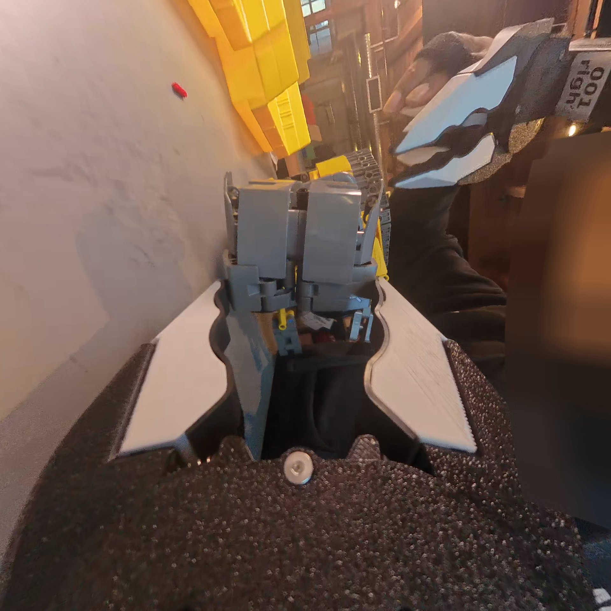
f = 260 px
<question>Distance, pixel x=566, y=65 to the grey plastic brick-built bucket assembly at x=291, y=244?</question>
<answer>Roughly 26.3 centimeters in a straight line.</answer>
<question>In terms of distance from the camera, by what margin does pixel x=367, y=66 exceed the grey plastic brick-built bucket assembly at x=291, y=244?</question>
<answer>Roughly 437.7 centimeters.</answer>
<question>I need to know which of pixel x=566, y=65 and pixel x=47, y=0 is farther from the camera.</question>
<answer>Pixel x=566, y=65 sits farther back.</answer>
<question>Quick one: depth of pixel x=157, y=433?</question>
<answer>Around 6.2 centimeters.</answer>
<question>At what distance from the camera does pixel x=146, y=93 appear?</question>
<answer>That's 16.5 centimeters.</answer>
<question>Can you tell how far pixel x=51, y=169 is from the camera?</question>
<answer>9.4 centimeters, roughly.</answer>
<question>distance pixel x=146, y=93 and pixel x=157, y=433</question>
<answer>The distance is about 20.8 centimeters.</answer>
